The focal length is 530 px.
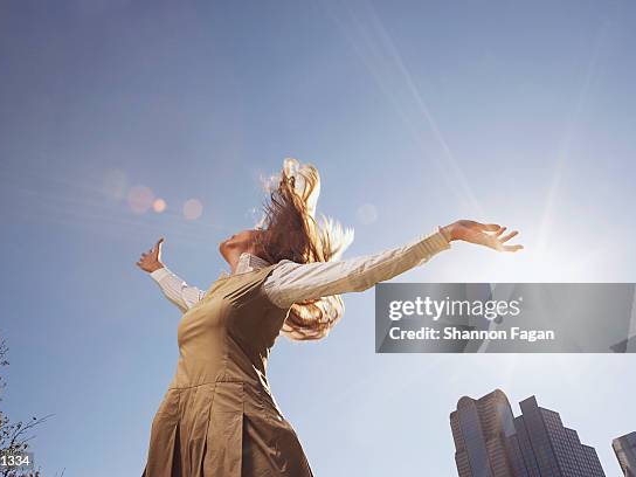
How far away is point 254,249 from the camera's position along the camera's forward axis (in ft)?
8.89

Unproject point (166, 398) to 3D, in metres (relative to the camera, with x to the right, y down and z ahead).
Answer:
(-0.64, 0.67, 2.21)

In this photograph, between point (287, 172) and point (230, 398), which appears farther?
point (287, 172)

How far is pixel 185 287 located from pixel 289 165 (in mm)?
1036

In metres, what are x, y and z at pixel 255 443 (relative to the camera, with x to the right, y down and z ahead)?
(-0.23, 0.76, 1.94)

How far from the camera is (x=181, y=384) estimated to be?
2.20m

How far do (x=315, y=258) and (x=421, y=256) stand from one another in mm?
863

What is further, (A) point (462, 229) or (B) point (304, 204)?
(B) point (304, 204)

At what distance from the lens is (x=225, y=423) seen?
1.97 m

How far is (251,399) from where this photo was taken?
2.05m

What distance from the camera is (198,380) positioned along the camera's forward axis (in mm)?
2152

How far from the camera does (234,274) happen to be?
8.34 ft

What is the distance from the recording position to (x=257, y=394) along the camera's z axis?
209 cm

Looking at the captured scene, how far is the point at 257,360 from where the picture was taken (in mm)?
2235

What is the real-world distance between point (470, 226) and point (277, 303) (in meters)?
0.85

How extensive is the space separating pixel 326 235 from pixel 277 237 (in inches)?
11.4

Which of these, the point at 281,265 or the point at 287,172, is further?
the point at 287,172

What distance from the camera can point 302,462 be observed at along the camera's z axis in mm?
1973

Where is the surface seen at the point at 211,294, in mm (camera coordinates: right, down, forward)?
(-493, 257, 2425)

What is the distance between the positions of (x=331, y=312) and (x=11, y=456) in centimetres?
1788

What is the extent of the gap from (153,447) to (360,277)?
109 centimetres

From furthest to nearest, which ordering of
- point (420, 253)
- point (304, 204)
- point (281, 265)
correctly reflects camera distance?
point (304, 204) > point (281, 265) > point (420, 253)

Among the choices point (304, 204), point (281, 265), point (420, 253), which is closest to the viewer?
point (420, 253)
